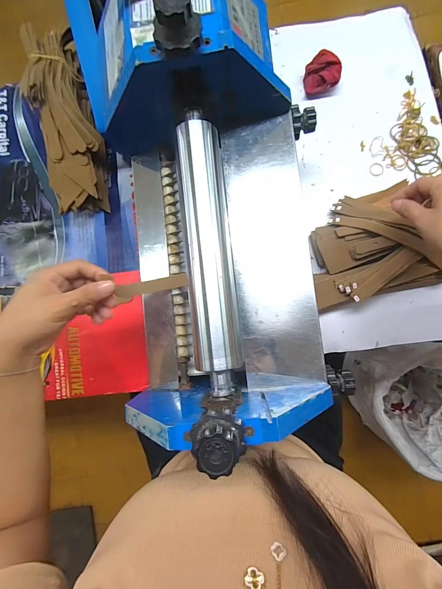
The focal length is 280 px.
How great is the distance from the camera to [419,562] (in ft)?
0.617

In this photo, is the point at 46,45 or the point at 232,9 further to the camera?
the point at 46,45

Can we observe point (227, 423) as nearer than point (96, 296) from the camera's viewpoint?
Yes

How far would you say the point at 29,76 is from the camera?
0.403 metres

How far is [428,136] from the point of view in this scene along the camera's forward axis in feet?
1.516

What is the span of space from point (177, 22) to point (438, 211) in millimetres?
304

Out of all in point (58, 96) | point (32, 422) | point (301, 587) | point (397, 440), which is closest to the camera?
point (301, 587)

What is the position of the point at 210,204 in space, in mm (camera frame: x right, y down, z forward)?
(-11, -97, 304)

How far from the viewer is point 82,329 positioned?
476 millimetres

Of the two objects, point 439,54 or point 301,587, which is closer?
point 301,587

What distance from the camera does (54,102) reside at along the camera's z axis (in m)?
0.413

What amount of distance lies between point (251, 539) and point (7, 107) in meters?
0.735

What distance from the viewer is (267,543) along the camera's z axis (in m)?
0.199

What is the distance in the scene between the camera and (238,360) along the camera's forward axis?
0.293 m

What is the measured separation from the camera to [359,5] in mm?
1280

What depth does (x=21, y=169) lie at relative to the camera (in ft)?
1.676

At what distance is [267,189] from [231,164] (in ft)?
0.172

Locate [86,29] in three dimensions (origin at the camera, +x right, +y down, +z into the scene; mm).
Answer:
(-179, -352, 376)

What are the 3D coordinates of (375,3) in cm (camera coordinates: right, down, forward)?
(69.2, -130.3, 126.5)

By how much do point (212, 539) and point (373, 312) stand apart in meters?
0.385

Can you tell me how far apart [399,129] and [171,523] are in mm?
615

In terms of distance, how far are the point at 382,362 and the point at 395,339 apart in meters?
0.520

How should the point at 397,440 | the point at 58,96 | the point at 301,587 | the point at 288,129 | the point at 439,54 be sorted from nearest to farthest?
the point at 301,587, the point at 288,129, the point at 58,96, the point at 439,54, the point at 397,440
